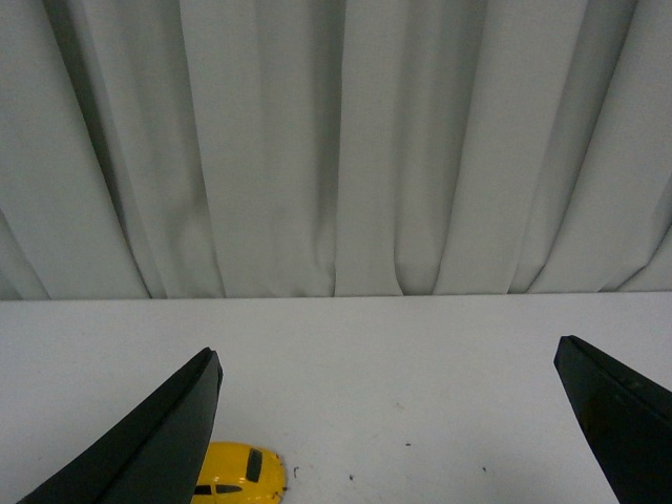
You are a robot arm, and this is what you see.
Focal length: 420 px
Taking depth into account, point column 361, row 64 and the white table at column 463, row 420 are 34 centimeters apart.
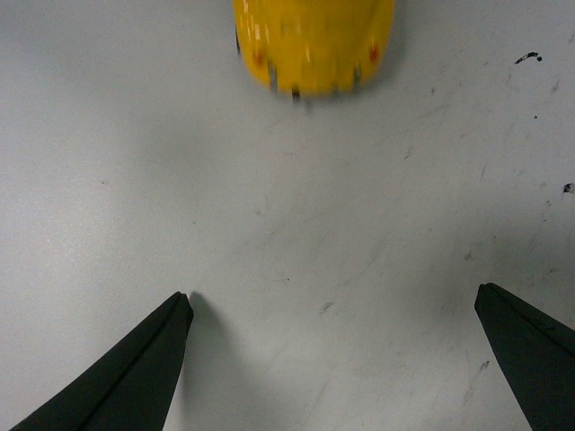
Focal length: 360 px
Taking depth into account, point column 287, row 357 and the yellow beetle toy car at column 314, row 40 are 9 centimeters apart.
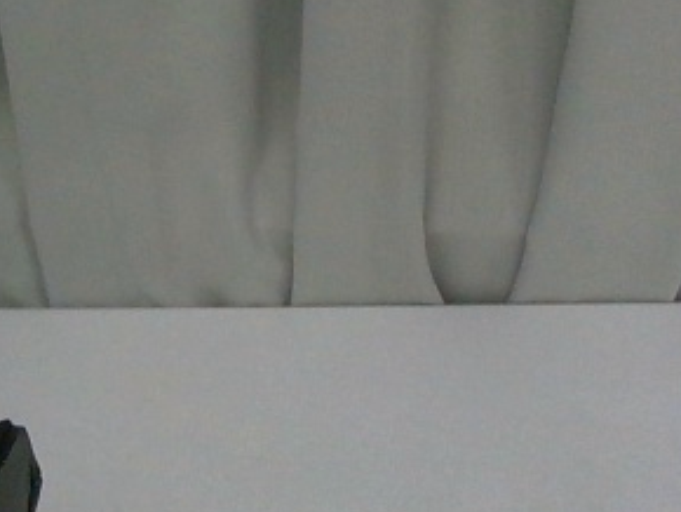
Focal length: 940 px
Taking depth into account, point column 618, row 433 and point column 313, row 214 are 19 centimeters apart.
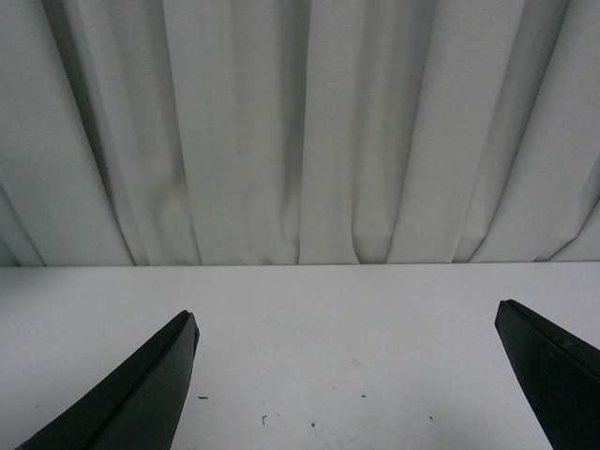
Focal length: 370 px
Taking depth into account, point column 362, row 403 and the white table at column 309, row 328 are 11 centimeters apart.
